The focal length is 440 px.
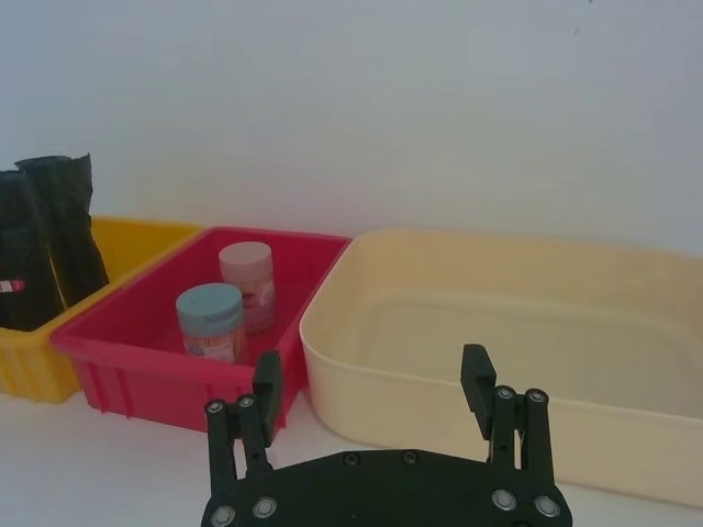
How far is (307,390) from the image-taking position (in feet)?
1.179

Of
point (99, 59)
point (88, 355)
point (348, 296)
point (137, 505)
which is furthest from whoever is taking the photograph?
point (99, 59)

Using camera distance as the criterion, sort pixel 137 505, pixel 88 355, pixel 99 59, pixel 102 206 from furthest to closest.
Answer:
pixel 102 206
pixel 99 59
pixel 88 355
pixel 137 505

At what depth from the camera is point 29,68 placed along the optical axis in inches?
21.97

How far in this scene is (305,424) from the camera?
1.078 feet

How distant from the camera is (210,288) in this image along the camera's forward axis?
1.141 ft

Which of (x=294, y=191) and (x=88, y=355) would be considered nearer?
(x=88, y=355)

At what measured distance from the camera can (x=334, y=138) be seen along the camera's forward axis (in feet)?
1.648

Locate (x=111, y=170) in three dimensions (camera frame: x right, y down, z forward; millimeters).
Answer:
(-329, -126, 589)

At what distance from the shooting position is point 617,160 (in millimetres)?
444

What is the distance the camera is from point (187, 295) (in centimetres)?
33.7

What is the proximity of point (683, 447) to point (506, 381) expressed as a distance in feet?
0.466

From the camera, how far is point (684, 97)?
410 millimetres

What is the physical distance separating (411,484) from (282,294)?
0.407 metres

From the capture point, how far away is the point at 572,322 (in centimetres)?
45.1

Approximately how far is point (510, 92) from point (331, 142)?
0.200m

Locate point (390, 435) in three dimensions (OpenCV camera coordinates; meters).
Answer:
(0.026, 0.116, 0.289)

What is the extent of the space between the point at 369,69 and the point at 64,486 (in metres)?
0.450

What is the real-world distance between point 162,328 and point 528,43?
1.502 feet

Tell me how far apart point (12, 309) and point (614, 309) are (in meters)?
0.585

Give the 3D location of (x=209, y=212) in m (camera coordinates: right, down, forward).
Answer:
(-0.191, -0.067, 0.579)

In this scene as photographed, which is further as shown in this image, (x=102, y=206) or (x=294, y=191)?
(x=102, y=206)

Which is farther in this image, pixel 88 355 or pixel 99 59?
pixel 99 59
